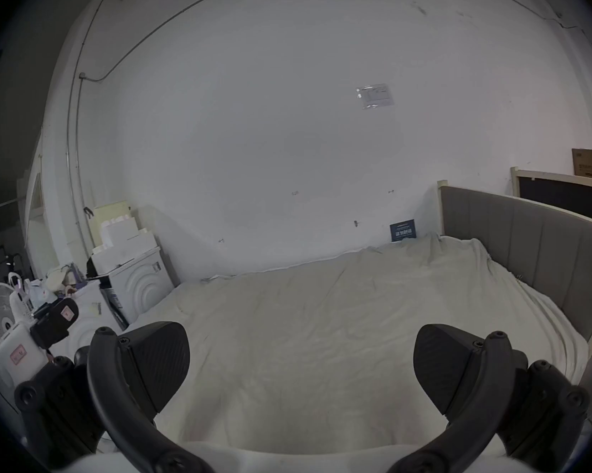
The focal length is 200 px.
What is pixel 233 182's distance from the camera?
132.4 cm

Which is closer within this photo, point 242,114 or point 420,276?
point 420,276

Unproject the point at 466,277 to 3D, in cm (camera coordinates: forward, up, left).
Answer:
(59.9, -17.0, -66.4)

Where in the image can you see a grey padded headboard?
(535, 247)

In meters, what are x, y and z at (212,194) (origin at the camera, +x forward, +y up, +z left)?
(1.377, 0.301, 0.608)

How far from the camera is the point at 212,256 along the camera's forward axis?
152.3 centimetres

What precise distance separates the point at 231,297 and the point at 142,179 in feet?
4.604

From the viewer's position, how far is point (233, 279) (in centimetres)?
132.1

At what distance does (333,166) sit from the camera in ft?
3.900

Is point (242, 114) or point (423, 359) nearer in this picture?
point (423, 359)

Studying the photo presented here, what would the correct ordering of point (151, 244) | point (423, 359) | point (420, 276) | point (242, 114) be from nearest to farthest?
point (423, 359), point (420, 276), point (242, 114), point (151, 244)

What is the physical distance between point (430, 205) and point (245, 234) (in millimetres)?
1294

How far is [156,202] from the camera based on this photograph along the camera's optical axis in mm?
1489

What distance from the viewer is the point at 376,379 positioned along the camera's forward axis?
41.7 centimetres

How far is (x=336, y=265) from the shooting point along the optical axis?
113.9cm

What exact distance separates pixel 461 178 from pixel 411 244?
2.081 ft

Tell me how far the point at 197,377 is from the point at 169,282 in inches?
48.08

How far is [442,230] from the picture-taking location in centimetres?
106.4
